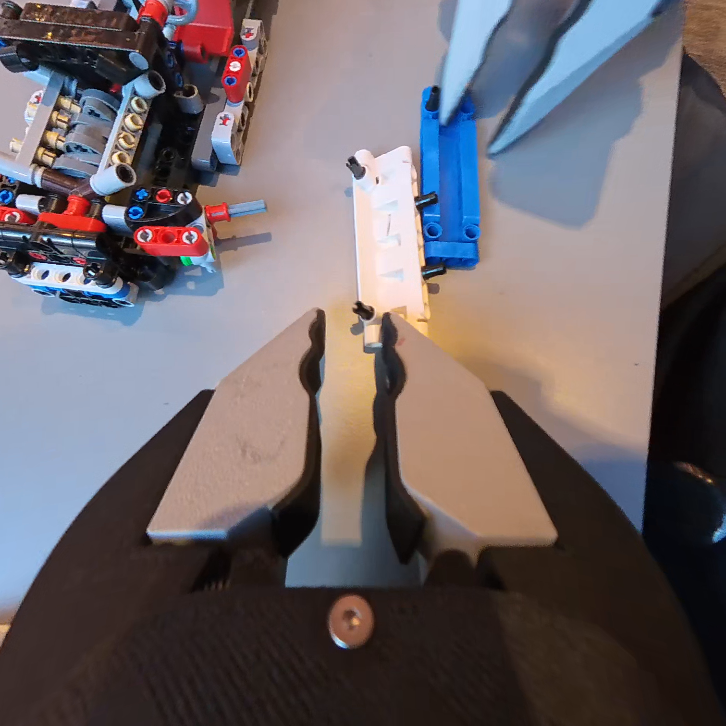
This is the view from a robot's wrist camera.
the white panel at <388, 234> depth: 6.4 inches
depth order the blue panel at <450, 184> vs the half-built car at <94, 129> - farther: The blue panel
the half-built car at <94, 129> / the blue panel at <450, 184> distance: 5.6 inches
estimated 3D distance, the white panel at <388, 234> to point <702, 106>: 9.6 inches
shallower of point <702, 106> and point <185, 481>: Point <185, 481>
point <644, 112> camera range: 7.5 inches
